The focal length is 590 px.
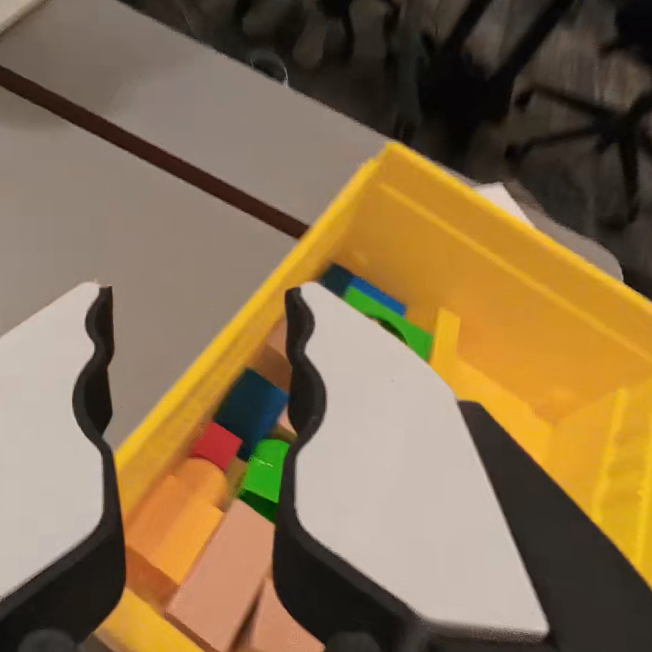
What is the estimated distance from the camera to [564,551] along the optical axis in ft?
0.26

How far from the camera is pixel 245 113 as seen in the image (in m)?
0.50

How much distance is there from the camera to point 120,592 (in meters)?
0.07

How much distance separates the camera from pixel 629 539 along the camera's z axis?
1.018 feet

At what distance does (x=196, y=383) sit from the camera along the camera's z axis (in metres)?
0.22

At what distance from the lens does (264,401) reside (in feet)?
1.03

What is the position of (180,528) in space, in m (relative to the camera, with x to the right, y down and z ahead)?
(-0.067, 0.090, 0.255)

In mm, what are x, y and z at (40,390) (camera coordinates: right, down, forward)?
(-46, 10, 86)

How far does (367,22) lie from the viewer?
2364 millimetres

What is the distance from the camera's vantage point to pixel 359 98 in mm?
2039

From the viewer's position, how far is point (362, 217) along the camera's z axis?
399mm

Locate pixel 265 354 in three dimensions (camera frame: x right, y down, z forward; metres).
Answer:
(-0.039, 0.016, 0.338)
